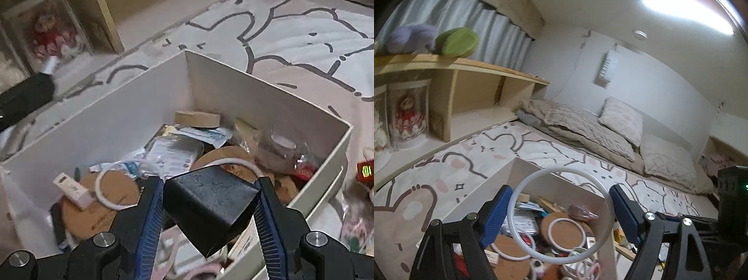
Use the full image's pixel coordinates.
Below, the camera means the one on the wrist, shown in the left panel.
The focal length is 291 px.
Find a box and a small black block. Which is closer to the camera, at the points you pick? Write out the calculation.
Box: pixel (267, 93), depth ≈ 33.5 cm
Small black block: pixel (206, 196), depth ≈ 11.8 cm
Comparison: 11.8 < 33.5
Closer: small black block
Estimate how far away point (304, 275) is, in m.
0.07
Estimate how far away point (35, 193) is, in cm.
32.3
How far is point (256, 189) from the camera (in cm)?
12.3
